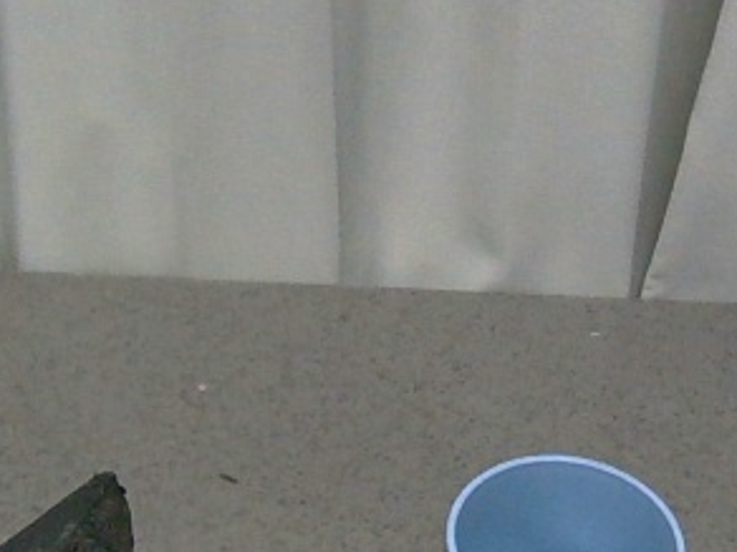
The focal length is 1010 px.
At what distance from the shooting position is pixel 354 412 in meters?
0.544

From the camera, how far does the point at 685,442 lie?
1.722 feet

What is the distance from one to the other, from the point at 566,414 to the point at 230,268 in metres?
0.241

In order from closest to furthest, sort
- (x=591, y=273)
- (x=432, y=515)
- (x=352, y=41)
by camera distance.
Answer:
(x=432, y=515), (x=352, y=41), (x=591, y=273)

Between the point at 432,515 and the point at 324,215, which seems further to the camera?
the point at 324,215

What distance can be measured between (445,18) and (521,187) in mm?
111

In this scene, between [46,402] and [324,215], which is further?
[324,215]

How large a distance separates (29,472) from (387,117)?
27.8 cm

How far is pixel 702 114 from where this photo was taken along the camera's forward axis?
22.20 inches

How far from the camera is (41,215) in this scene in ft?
2.148

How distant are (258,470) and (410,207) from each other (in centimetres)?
20.3

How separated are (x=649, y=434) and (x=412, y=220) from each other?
201 millimetres

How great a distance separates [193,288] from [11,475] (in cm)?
18.2

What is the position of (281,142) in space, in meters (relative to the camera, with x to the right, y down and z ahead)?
(-0.051, -0.079, 0.609)

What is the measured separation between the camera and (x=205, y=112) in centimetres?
60.5

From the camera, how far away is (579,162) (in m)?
0.594

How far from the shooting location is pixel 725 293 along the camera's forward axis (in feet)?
2.111

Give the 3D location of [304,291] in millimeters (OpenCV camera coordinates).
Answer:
(-40, 10, 648)

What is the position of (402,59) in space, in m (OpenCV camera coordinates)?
(0.020, -0.123, 0.581)

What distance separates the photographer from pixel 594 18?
0.546m

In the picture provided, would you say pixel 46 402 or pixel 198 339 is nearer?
pixel 46 402

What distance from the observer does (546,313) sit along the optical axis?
0.629 m

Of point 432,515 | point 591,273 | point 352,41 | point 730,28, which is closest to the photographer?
point 432,515
